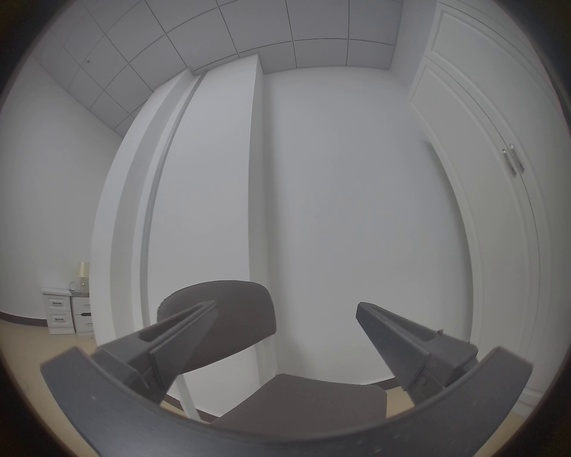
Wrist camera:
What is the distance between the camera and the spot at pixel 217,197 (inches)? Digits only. 25.2
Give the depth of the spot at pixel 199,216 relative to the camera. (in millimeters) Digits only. 631
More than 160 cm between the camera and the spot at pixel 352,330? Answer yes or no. no
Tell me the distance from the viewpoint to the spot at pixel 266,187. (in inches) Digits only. 36.5
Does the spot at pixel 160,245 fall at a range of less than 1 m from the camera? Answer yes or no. yes
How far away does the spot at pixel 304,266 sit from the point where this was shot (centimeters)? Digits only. 78.6
